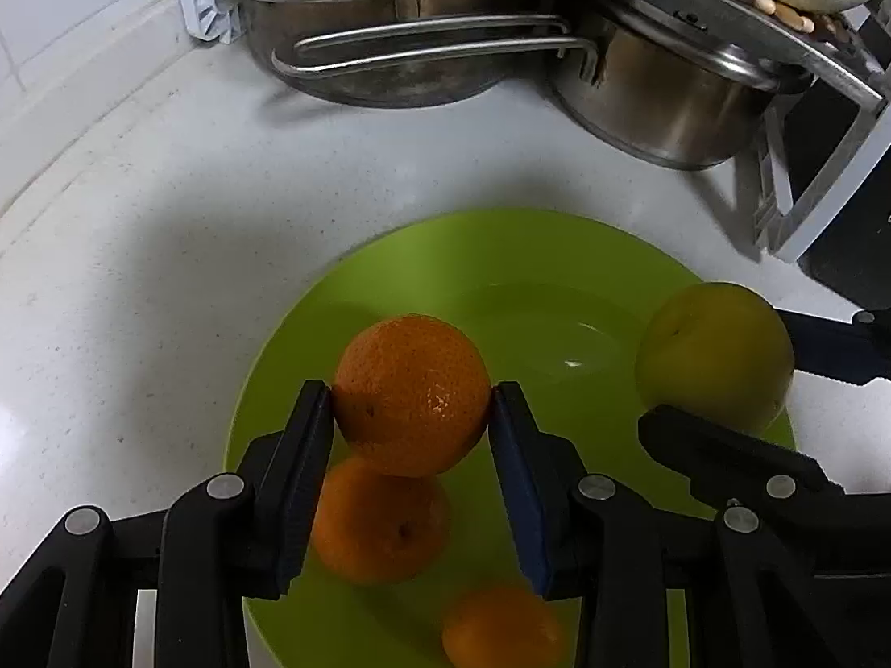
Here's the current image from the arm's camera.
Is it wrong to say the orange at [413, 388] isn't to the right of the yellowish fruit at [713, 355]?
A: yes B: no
B
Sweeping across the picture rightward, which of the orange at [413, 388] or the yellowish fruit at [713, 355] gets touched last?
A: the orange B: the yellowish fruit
B
